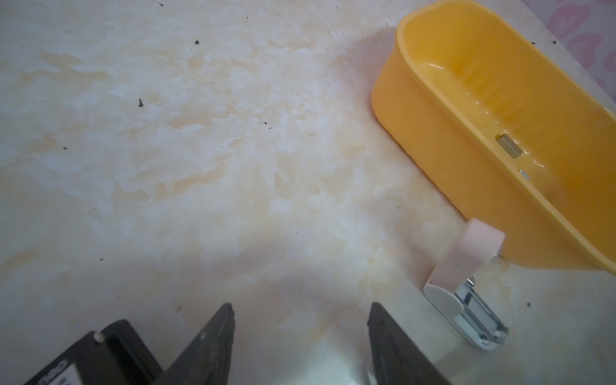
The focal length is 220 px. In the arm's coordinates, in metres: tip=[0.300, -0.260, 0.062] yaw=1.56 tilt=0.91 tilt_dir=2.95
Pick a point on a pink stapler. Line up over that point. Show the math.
Pink stapler: at (467, 263)
Going straight down, the gripper lands at: (279, 309)
Gap right in the picture ≈ 0.100 m
Gap up in the picture ≈ 0.022 m
Picture right, in the arm's axes = (cos(yaw), sin(yaw)) = (cos(1.56), sin(1.56)) = (0.011, 1.000)
Picture up, in the arm's axes = (-sin(yaw), cos(yaw)) = (-1.000, 0.011)
Move = gap right × picture right + gap up × picture up = 0.100 × (0.011, 1.000) + 0.022 × (-1.000, 0.011) = (-0.021, 0.100) m
New position = tip + move = (0.300, -0.260) + (-0.021, 0.100) = (0.279, -0.160) m
Distance to move = √((-0.021)² + 0.100²) = 0.102 m
Lined up before moving (within 0.02 m)? 0.102 ≥ 0.02, so no
